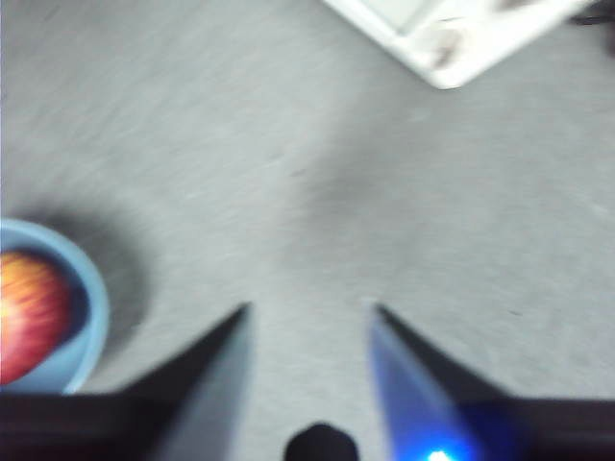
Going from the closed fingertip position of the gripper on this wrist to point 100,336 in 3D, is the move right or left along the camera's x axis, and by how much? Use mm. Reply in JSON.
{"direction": "left", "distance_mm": 128}

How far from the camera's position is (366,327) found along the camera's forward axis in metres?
0.37

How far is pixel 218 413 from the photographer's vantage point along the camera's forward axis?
3.64 inches

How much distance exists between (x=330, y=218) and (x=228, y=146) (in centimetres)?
10.4

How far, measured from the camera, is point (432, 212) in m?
0.40

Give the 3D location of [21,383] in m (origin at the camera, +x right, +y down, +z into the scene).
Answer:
(-0.187, 0.098, 0.275)

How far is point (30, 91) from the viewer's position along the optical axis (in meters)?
0.31

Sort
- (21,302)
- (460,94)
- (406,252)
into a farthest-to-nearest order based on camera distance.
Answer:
(460,94) > (406,252) > (21,302)

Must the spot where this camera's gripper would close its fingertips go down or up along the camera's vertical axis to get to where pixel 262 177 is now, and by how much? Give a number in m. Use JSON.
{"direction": "up", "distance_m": 0.069}

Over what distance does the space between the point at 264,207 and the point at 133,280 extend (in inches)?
4.49

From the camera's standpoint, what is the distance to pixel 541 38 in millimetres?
466

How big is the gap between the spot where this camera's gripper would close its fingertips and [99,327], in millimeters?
184

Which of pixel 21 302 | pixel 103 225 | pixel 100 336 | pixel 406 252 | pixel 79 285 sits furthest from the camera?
pixel 406 252

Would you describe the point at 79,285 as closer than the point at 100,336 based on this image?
No

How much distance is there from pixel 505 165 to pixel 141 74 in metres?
0.34

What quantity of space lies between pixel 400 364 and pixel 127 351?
27.2 cm

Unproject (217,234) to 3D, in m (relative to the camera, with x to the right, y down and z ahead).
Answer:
(-0.077, 0.005, 0.343)

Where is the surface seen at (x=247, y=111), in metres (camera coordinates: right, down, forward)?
(-0.056, -0.097, 0.359)

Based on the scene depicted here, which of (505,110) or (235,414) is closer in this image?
(235,414)

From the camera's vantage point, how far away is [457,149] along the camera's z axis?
0.42 meters

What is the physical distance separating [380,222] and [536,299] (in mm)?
183

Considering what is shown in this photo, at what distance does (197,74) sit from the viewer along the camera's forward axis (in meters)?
0.35

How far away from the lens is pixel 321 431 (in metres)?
0.33

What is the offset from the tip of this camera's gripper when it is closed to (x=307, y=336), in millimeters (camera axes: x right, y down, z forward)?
(-6, 63, 223)

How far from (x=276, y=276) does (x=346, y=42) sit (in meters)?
0.22

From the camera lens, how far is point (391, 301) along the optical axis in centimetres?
38.3
